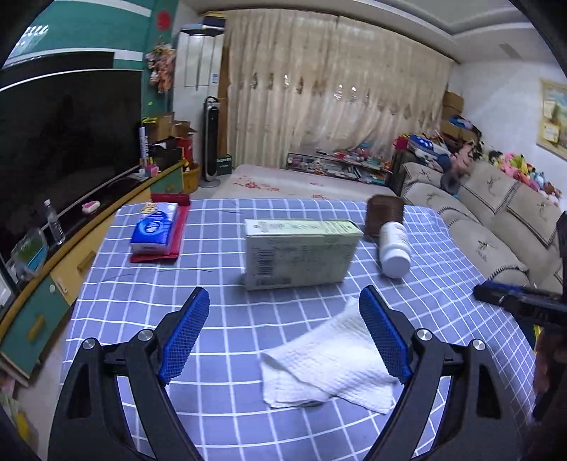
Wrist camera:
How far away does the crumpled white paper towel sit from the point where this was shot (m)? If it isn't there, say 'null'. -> Looks like 0.144 meters.
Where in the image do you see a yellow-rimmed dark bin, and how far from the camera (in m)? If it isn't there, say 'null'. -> null
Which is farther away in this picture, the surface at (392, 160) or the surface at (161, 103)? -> The farther one is the surface at (392, 160).
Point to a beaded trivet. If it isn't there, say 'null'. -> null
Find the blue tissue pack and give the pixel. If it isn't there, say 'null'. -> (154, 227)
